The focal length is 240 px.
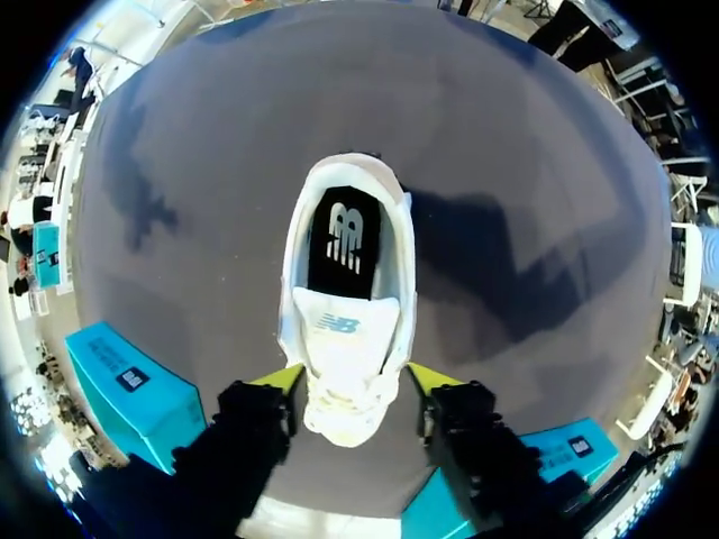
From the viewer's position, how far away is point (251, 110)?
0.710 ft

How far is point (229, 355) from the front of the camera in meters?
0.269

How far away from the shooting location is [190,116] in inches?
8.69

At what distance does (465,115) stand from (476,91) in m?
0.046

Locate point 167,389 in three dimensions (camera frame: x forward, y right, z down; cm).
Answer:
(25.4, -30.2, 18.2)

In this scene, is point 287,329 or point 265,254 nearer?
point 287,329

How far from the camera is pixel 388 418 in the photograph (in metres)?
0.264

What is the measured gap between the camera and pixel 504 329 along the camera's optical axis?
0.767 ft

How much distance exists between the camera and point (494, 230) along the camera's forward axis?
0.716ft

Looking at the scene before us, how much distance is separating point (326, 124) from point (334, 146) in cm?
3.0

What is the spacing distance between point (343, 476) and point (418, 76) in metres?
0.587

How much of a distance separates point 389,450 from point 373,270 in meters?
0.275

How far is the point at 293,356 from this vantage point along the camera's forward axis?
0.136 m

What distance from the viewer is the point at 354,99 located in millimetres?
207

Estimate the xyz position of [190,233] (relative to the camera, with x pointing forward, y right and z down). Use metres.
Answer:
(0.247, -0.215, -0.054)

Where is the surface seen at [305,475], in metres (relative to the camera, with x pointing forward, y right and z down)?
(0.304, -0.095, 0.359)

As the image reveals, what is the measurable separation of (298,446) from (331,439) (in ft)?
0.449

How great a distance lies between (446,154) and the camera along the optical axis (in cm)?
21.0

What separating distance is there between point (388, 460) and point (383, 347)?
0.954 ft

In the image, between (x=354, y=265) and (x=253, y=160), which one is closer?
(x=354, y=265)
